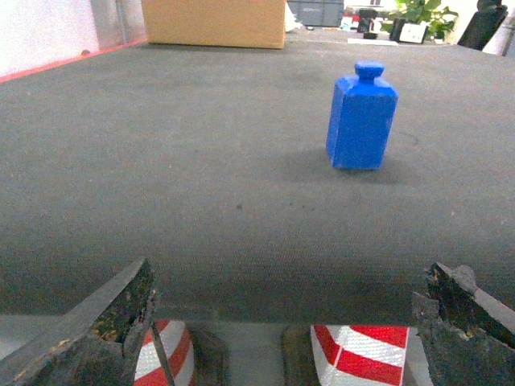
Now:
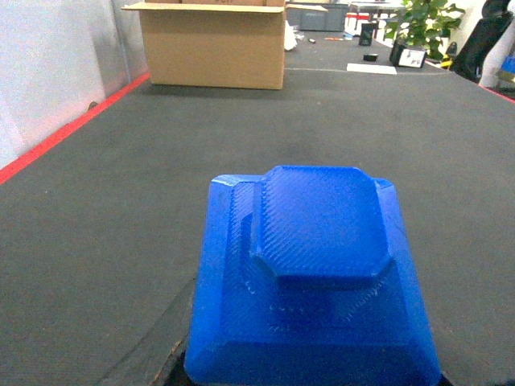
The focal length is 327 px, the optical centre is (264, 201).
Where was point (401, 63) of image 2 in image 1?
[401, 38]
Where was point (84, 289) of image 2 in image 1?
[69, 148]
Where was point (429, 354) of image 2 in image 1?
on the gripper
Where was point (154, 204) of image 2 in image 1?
[151, 102]
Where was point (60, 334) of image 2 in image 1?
[39, 174]
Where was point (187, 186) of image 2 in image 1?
[186, 94]
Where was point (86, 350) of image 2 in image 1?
[68, 185]
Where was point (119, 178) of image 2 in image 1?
[113, 88]
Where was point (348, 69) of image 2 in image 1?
[349, 42]
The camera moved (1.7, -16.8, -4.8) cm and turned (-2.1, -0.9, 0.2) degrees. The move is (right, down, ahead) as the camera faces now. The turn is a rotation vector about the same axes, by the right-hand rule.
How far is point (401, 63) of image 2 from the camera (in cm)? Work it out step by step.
Same point in image 1: (401, 38)
Lens distortion: small
Corrected for the turn = (401, 38) rotated by (2.1, 0.9, -0.2) degrees = (409, 21)
Disparity in y = 21 - 63 = -42 px
Pixels from centre = 21 - 201 = -180 px
Depth = (focal length * move down - pixels from centre * move ahead) / disparity = (327 * (-16.8) - (-180) * (-4.8)) / (-42) = (-5493.6 - 864) / (-42) = -6357.6 / (-42) = 151.4 cm
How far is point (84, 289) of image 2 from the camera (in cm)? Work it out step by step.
Same point in image 1: (69, 148)
Lens distortion: small
Corrected for the turn = (69, 148) rotated by (2.1, 0.9, -0.2) degrees = (74, 137)
Disparity in y = 137 - 289 = -152 px
Pixels from centre = 137 - 201 = -64 px
Depth = (focal length * move down - pixels from centre * move ahead) / disparity = (327 * (-16.8) - (-64) * (-4.8)) / (-152) = (-5493.6 - 307.2) / (-152) = -5800.8 / (-152) = 38.2 cm
